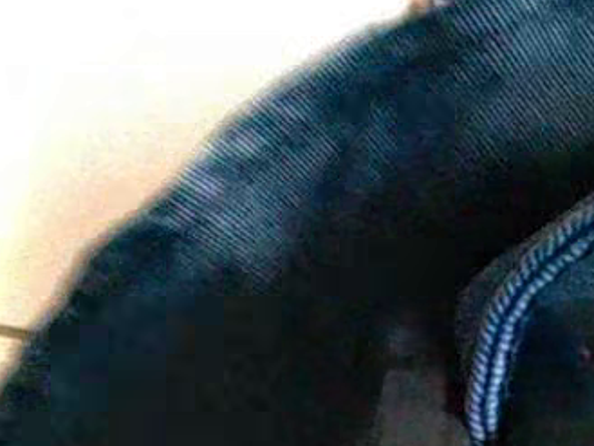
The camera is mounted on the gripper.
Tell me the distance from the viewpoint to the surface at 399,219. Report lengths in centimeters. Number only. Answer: 8.3
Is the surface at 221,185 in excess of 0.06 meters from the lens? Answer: Yep.
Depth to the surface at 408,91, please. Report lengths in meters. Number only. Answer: 0.080
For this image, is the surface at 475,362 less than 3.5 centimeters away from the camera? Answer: Nope.
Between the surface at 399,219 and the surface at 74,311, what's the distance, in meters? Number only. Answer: 0.048
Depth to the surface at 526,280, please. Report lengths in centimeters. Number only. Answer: 6.1
